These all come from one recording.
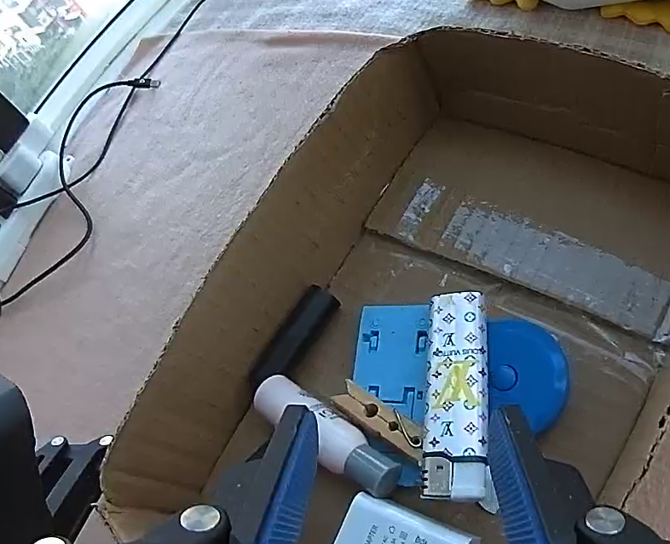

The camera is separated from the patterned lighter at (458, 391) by 180 mm.
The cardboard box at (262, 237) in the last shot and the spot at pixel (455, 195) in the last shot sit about 94 mm from each other.
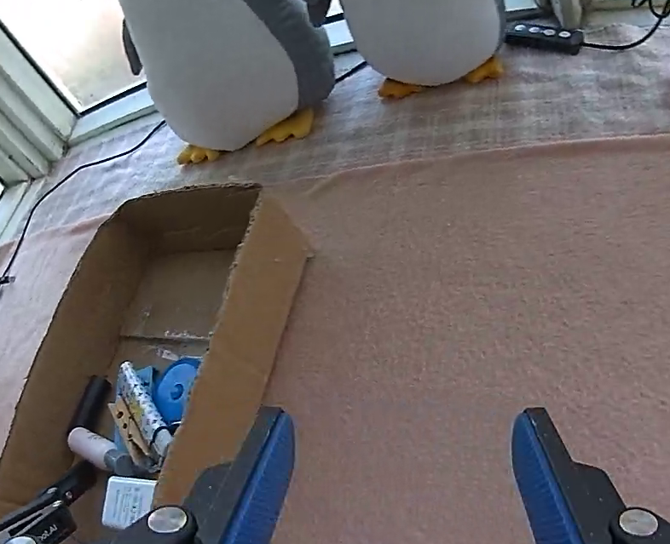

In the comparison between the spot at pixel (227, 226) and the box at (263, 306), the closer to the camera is the box at (263, 306).
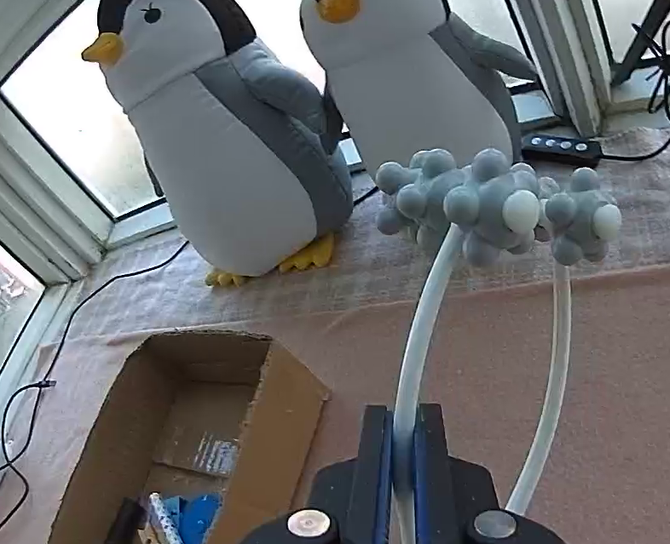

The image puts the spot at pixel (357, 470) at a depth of 94 mm.
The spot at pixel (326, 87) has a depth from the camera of 385 mm.
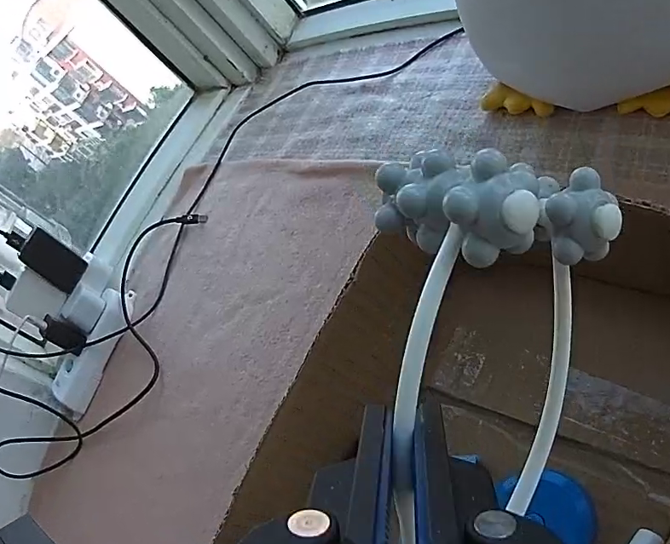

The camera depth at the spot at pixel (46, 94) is 492 mm.
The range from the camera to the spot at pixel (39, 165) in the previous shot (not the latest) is 664 mm.
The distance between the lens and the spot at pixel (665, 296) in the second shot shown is 233 mm.
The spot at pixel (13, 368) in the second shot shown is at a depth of 465 mm.
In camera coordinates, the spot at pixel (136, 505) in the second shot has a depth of 268 mm.
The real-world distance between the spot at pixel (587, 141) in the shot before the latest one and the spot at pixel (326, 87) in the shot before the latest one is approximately 209 mm.
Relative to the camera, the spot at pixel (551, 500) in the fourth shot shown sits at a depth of 184 mm.
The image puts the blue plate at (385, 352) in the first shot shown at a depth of 220 mm.
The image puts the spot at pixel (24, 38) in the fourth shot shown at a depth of 458 mm.
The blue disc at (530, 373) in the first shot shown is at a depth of 184 mm.
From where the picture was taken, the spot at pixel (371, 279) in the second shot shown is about 323 mm away.
